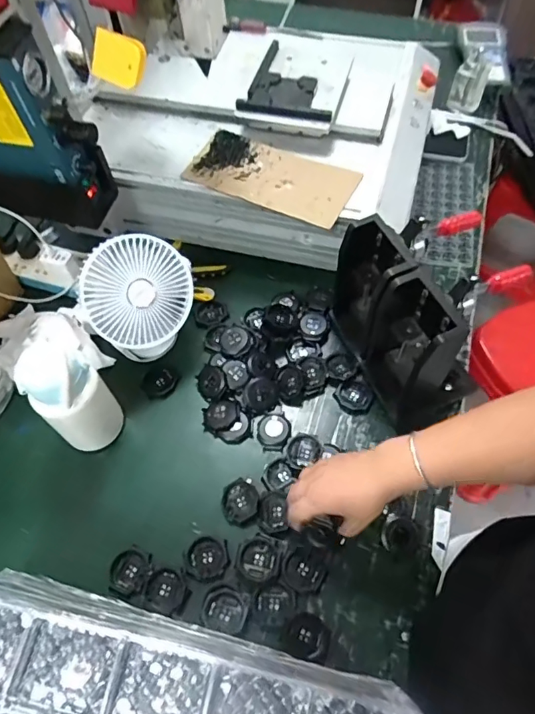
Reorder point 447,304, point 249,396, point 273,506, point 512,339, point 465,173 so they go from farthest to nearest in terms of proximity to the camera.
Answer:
point 512,339 → point 465,173 → point 249,396 → point 273,506 → point 447,304

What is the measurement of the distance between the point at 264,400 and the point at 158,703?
15.61 inches

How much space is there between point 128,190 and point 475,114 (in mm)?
732

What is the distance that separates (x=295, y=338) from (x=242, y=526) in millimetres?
283

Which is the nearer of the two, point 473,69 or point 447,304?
point 447,304

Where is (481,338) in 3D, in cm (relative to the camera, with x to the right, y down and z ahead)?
(48.9, -4.2, 111.3)

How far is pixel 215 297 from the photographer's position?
0.80m

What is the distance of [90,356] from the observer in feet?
2.38

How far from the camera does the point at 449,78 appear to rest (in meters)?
1.13

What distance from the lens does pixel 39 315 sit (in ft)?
2.48

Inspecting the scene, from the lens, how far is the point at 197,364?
2.399ft

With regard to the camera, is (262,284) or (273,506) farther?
(262,284)

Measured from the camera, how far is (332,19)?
1.27 m

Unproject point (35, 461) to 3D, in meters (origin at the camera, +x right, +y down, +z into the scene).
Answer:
(-0.320, 0.144, 0.672)

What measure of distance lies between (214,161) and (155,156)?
9.4cm

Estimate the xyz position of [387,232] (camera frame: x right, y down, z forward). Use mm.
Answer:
(145, -151, 588)

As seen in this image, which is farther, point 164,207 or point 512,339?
point 512,339

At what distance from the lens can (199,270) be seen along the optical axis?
826mm

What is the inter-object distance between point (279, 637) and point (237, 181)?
0.60 m

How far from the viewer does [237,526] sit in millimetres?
610

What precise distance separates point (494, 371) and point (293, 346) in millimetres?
593

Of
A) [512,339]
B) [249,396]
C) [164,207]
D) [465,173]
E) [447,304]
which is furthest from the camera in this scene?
[512,339]

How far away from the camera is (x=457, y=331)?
509 mm
